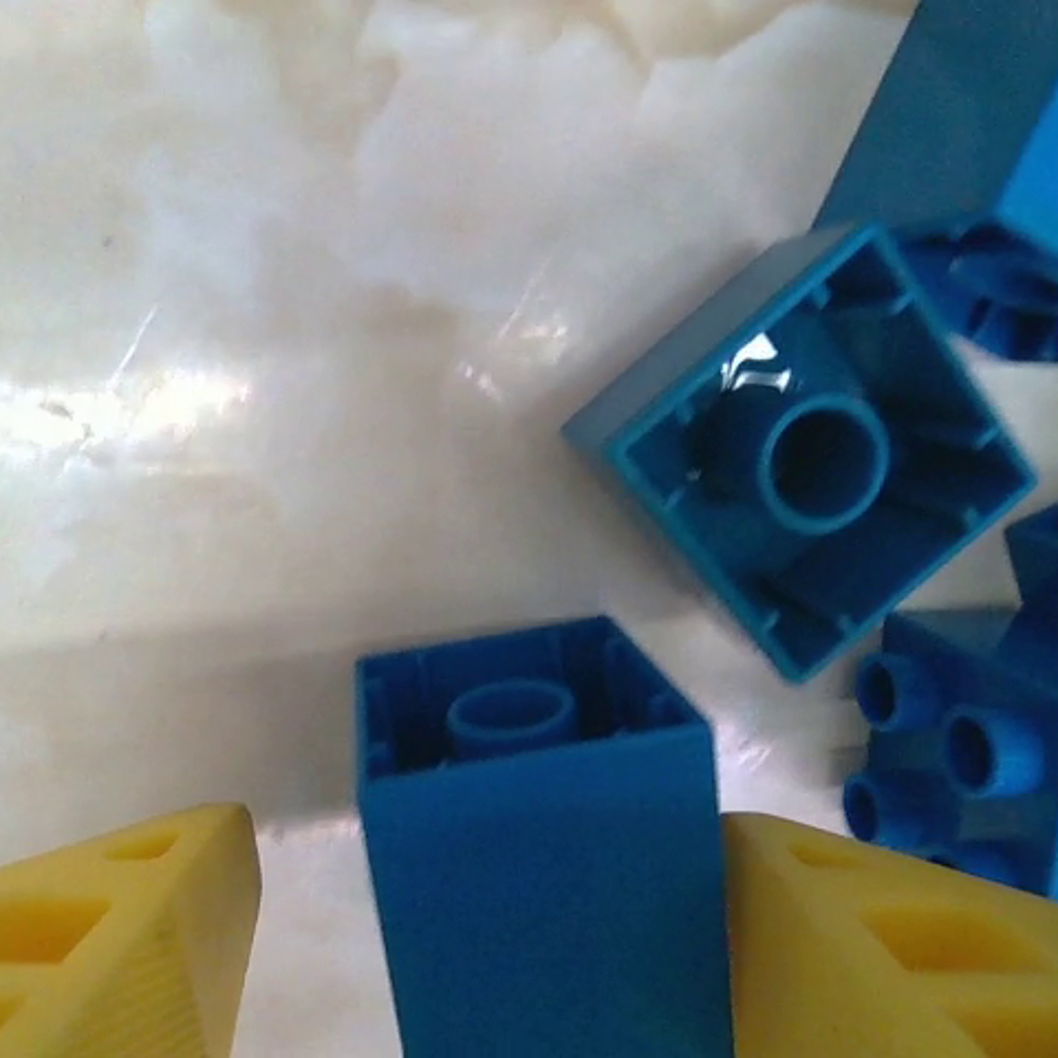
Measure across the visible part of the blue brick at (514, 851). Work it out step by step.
Actual span ≈ 3.1 cm
Endpoints: (372, 866), (718, 831)
Span in the image = √((718 - 372)² + (866 - 831)²) = 348 px
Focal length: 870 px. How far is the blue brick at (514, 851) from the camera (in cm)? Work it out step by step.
Distance from the camera = focal length · actual span / span in the image = 870 · 3.1 / 348 = 7.8 cm
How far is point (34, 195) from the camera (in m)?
0.087
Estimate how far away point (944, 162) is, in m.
0.079
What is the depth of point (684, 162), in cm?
9.5
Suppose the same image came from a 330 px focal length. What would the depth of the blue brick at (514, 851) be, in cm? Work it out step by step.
Distance from the camera = focal length · actual span / span in the image = 330 · 3.1 / 348 = 2.9 cm
